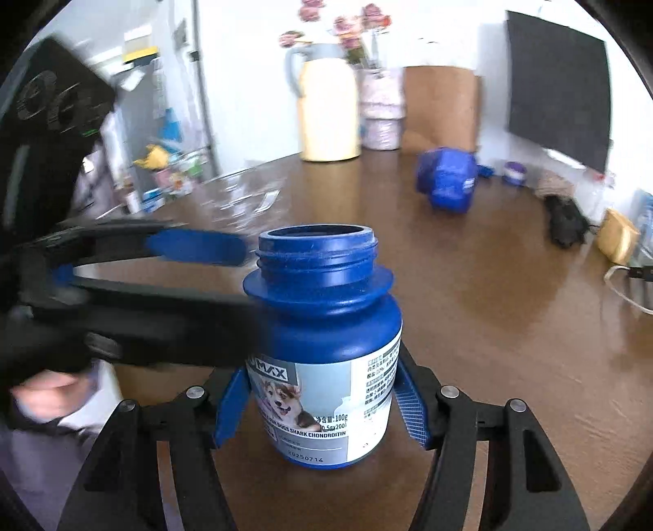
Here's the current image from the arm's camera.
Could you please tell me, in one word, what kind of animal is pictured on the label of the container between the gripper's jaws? Dog
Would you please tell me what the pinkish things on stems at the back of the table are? Flowers in a vase
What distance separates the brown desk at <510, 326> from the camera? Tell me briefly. It's roughly 16.2 centimeters from the lens.
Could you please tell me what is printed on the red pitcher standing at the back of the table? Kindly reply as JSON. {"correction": "The pitcher at the back of the table is pale cream, not red, and no print can be seen on it."}
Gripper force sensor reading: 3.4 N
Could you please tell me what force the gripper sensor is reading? 3.4 N
